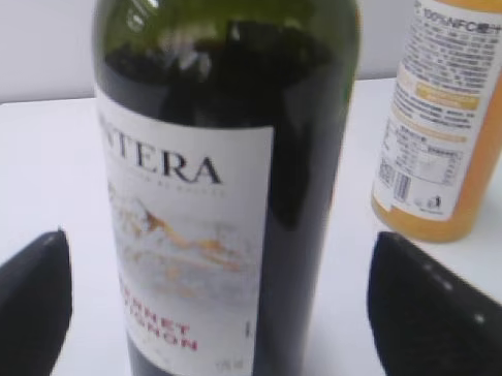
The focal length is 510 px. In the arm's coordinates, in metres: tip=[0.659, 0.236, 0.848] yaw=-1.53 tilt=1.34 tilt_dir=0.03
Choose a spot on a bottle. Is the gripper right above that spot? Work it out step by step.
Bottle: pixel (467, 65)
Going straight down, the gripper lands: below the picture
Gap right in the picture ≈ 0.107 m
Gap up in the picture ≈ 0.118 m
Picture right, in the arm's axes = (cos(yaw), sin(yaw)) = (cos(-1.53), sin(-1.53)) = (0.041, -0.999)
Picture up, in the arm's axes = (-sin(yaw), cos(yaw)) = (0.999, 0.041)
Move = gap right * picture right + gap up * picture up = 0.107 * (0.041, -0.999) + 0.118 * (0.999, 0.041) = (0.122, -0.102) m
Target = tip + move = (0.659, 0.236) + (0.122, -0.102) = (0.781, 0.134) m
Length of the move = sqrt(0.122^2 + (-0.102)^2) = 0.159 m
Lined up (within 0.02 m)? 0.159 >= 0.02, so no
